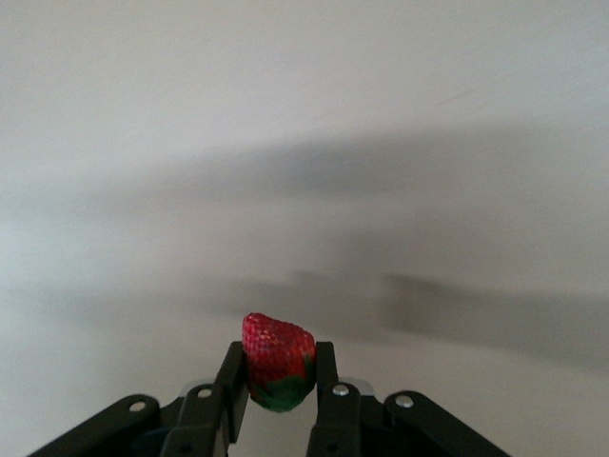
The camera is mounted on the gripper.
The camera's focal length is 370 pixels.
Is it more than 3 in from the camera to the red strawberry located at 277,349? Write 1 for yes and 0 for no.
1
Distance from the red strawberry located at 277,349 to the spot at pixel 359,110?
4.9 in
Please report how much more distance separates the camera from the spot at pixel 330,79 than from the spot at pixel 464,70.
1.1 in
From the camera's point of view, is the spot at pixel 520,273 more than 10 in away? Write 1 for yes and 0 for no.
0
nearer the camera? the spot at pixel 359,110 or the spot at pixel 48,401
the spot at pixel 359,110
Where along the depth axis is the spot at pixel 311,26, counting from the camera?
7.4 in
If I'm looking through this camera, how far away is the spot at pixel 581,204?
6.1 in
